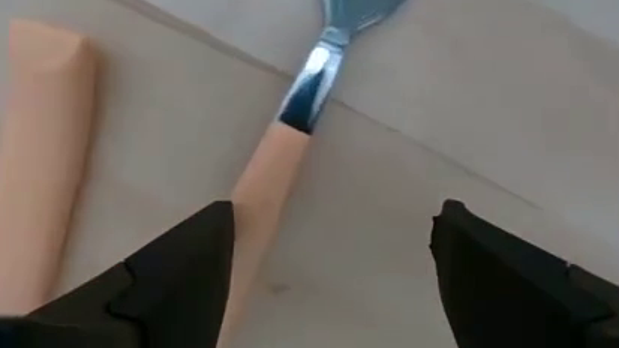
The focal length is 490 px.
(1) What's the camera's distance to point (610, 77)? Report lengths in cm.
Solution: 11.7 cm
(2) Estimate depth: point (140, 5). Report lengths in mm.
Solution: 110 mm
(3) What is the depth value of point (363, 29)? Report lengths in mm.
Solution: 113 mm
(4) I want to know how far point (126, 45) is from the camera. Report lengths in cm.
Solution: 11.1 cm
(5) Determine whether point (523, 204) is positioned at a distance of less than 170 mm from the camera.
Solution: yes
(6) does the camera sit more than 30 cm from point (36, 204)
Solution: no
